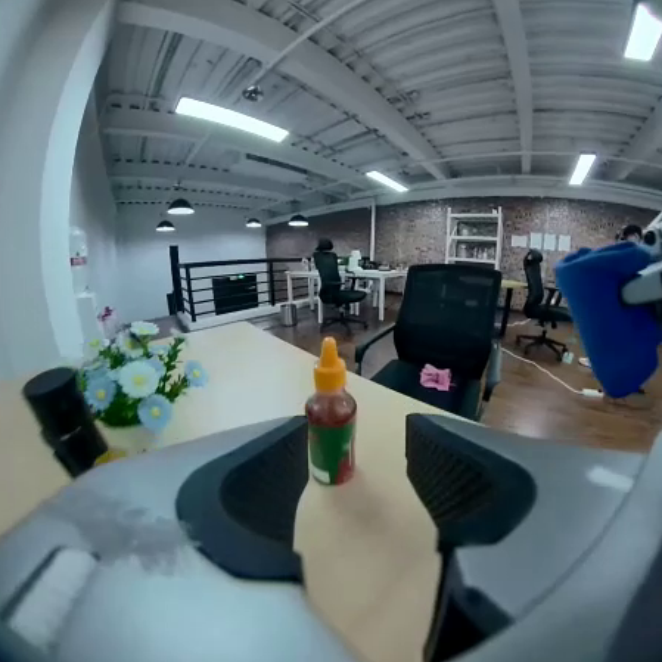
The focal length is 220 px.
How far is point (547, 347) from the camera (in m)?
2.258
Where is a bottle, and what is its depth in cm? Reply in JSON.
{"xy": [331, 423], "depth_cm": 20.4}
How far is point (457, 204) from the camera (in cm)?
418.7
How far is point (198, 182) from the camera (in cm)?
389.3
